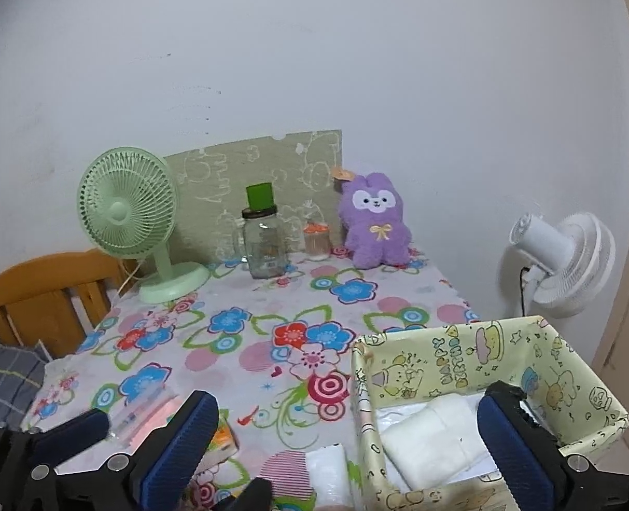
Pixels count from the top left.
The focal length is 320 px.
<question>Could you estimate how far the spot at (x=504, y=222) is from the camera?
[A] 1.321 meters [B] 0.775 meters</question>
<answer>B</answer>
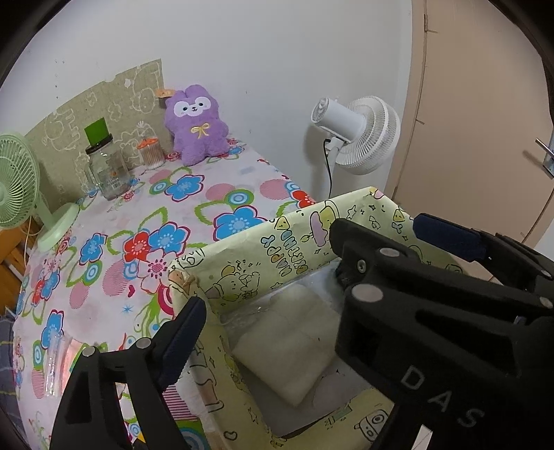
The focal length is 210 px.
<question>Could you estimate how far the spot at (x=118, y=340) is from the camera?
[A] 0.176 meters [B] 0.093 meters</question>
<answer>A</answer>
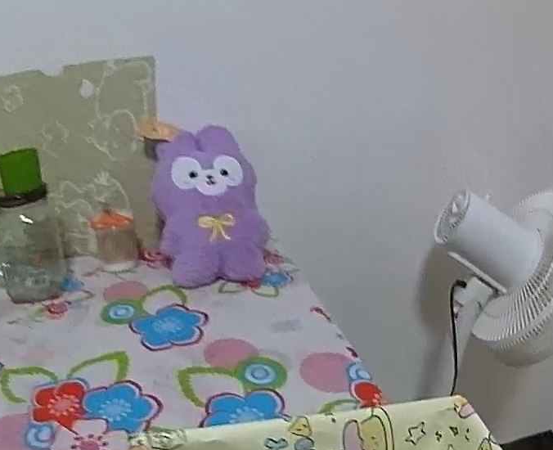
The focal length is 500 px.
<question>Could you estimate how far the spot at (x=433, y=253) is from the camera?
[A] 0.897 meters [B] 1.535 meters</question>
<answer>A</answer>
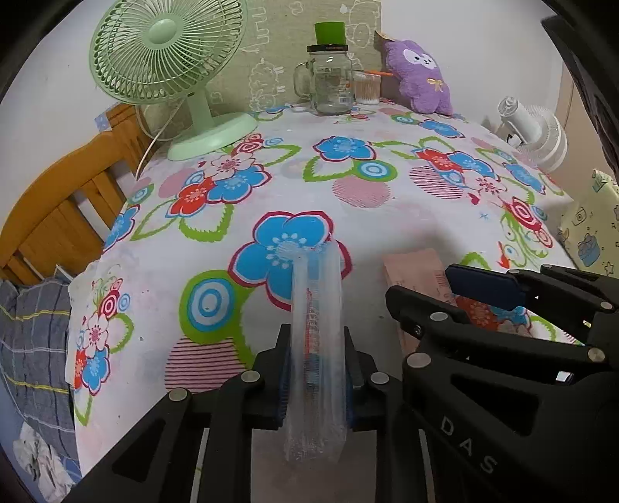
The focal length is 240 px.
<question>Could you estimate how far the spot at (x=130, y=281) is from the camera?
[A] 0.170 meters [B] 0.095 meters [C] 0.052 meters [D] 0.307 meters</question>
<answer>A</answer>
